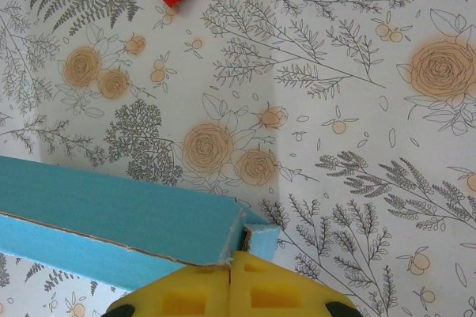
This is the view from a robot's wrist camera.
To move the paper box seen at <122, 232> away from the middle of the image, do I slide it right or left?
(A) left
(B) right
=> (A)
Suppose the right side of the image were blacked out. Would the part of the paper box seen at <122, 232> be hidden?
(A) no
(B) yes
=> (A)
